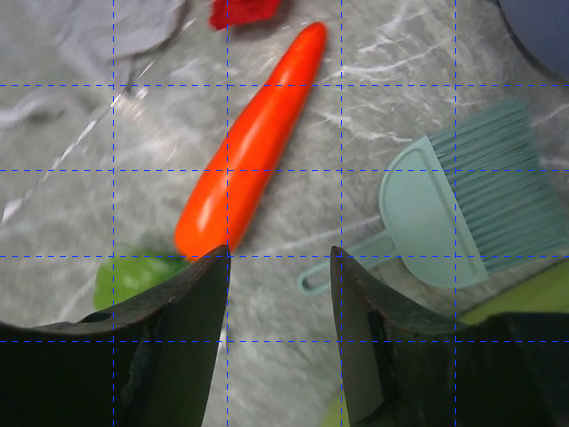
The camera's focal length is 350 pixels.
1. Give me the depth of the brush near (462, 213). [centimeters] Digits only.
25.7
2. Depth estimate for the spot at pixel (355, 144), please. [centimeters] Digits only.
24.8
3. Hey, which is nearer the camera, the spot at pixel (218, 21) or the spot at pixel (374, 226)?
spot at pixel (218, 21)
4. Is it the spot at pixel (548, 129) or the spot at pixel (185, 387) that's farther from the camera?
spot at pixel (548, 129)
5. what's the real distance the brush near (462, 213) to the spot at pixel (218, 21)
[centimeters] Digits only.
21.2
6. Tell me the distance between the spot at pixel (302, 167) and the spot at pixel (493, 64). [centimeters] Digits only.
14.6
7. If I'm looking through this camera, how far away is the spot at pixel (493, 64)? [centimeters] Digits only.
23.3
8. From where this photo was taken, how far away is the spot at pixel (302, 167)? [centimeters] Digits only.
25.3
